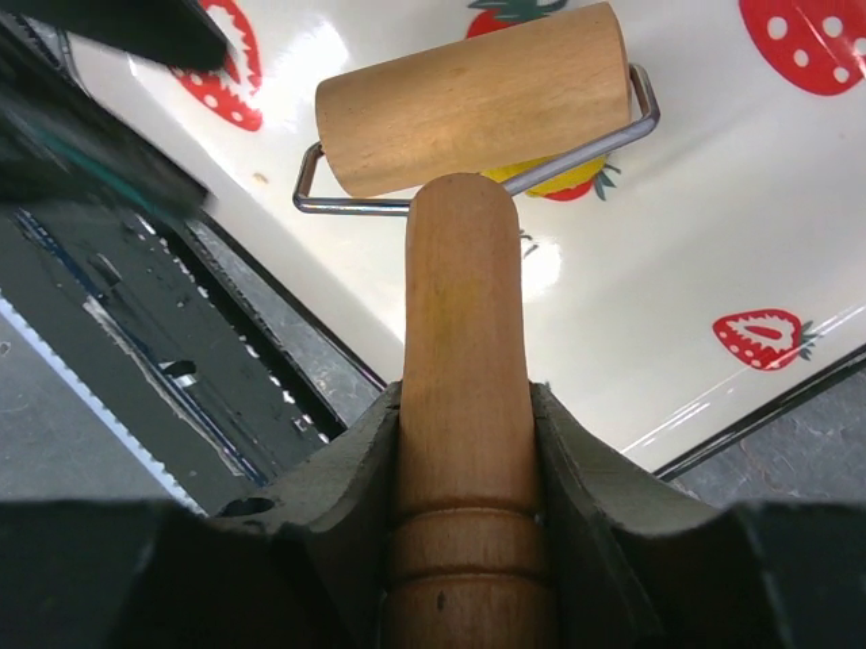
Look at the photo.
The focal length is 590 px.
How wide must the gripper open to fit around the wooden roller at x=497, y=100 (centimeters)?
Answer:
~3.8 cm
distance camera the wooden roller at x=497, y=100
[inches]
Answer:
~6.6 in
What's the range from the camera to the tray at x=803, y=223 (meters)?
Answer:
~0.247 m
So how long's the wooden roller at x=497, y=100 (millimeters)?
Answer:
~92 mm
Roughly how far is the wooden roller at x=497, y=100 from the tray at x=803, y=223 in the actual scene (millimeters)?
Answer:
~156 mm
